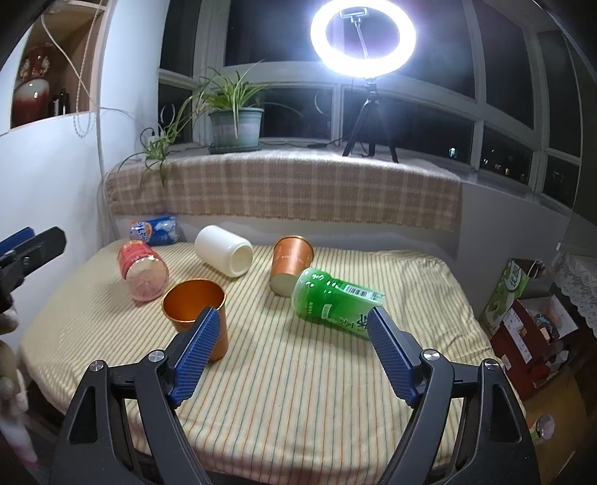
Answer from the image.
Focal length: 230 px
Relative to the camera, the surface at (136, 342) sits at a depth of 24.4 centimetres.
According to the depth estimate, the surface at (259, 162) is 43.9 centimetres from the camera.
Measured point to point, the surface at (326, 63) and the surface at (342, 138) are 66.5 centimetres apart.
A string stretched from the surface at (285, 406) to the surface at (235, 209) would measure 40.4 centimetres.
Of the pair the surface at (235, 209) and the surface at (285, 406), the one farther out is the surface at (235, 209).
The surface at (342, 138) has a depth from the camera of 105.9 centimetres.
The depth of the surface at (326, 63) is 42.4 centimetres.
